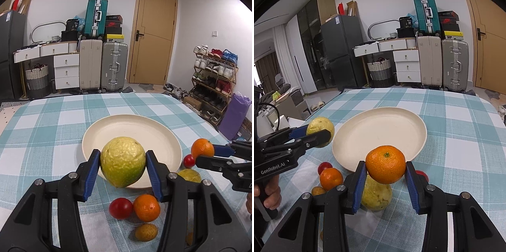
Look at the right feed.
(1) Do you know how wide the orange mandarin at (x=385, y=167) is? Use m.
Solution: 0.038 m.
